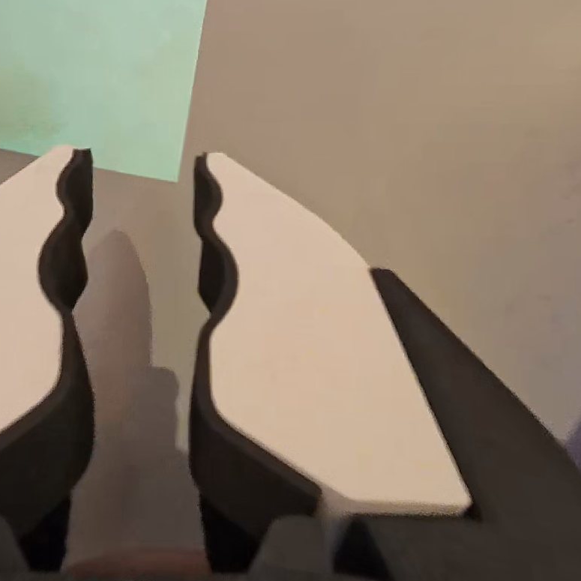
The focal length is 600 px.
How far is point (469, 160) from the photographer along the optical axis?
0.718 feet

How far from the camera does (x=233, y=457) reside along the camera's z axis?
72 millimetres

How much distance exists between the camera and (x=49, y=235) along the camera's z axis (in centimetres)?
9.1

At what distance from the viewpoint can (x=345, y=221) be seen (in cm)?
20.0

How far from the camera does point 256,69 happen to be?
0.202 m

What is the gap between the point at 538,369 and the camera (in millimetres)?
210

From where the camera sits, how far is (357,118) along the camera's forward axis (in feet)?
0.689

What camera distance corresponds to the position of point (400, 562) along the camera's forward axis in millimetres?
66
